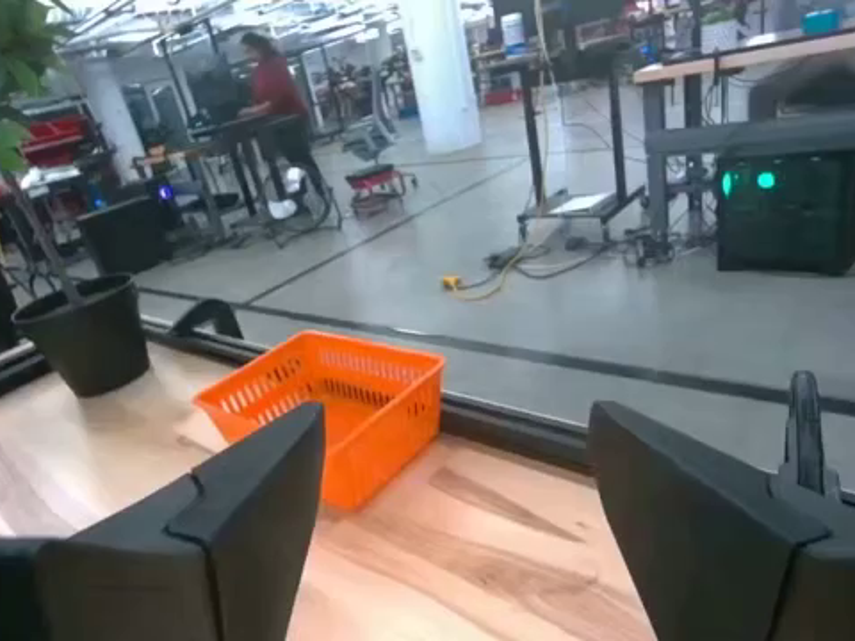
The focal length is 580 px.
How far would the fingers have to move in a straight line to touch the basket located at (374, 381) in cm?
31.9 centimeters

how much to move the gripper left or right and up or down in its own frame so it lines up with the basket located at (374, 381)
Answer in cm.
left by 3.1 centimeters and down by 13.4 centimeters

